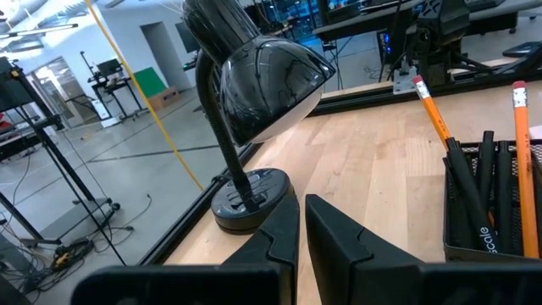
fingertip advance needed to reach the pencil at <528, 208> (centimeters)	4.7
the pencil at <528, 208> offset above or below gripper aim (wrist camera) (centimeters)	down by 3.1
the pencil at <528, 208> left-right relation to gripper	right
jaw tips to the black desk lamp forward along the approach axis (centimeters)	17.6
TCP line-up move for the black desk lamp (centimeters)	left by 0.8 and up by 3.9
